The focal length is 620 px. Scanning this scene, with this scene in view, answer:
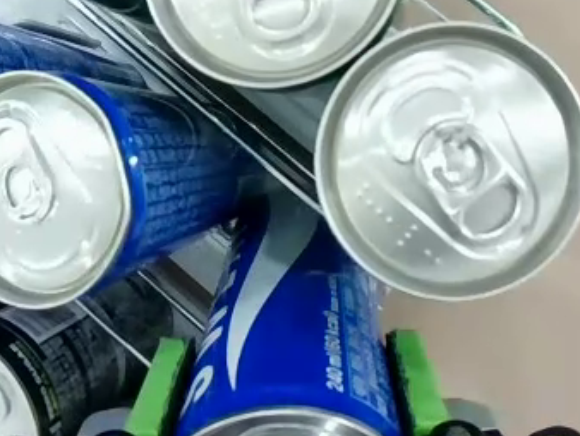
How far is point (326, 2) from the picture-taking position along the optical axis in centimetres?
11.1

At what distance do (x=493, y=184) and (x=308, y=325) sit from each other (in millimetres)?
50

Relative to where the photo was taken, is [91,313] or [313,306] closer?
[313,306]

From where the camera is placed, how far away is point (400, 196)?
0.371 feet

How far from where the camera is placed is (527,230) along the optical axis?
0.367 ft

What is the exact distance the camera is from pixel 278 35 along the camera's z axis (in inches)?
4.45

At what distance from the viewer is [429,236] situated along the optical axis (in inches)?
4.48

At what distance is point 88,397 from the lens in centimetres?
17.8

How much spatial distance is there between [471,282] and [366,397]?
3.0 centimetres

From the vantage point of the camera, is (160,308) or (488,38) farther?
(160,308)

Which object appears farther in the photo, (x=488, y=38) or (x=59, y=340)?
(x=59, y=340)

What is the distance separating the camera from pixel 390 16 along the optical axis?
0.111m

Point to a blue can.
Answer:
(290,414)

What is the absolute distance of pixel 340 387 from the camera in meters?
0.115

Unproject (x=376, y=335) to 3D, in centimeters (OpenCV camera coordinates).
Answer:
(2.1, 2.9, 14.8)

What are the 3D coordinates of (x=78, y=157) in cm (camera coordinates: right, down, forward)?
(-4.3, -1.2, 11.9)

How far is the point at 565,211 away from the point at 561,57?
156 millimetres

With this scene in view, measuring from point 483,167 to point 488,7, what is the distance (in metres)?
0.156
